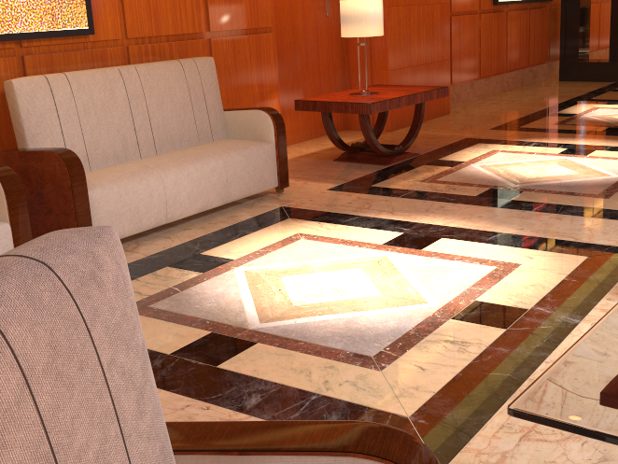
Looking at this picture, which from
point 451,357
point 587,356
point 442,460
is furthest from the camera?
point 451,357

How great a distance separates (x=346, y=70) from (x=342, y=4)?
185 centimetres

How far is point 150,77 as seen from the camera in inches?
206

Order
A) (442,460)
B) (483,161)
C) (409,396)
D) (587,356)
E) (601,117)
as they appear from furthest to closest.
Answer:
(601,117) > (483,161) > (409,396) > (442,460) > (587,356)

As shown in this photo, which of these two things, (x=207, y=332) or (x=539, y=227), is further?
(x=539, y=227)

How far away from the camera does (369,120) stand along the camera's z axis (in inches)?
248

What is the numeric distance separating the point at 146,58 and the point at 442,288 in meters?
2.91

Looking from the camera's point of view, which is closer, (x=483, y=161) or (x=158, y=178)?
(x=158, y=178)

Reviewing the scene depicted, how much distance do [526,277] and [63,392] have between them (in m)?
3.03

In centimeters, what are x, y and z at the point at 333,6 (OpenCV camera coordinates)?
(24, -218, 795)

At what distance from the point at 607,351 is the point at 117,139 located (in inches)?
148

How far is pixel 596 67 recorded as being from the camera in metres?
11.5

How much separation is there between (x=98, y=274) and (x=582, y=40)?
11.6 metres

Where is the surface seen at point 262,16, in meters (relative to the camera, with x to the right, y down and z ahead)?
(-0.36, -1.70, 6.54)

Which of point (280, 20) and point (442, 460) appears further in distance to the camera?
point (280, 20)

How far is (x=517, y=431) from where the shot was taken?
2460 millimetres

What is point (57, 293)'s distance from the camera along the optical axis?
3.57ft

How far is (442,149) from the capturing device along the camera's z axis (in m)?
7.03

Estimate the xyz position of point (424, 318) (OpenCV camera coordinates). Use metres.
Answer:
(0.47, 0.36, 3.37)

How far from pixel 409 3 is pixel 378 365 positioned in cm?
586

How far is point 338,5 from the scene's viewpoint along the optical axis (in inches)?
316

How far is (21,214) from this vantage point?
3.91 metres

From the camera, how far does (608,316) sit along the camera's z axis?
2.01 m
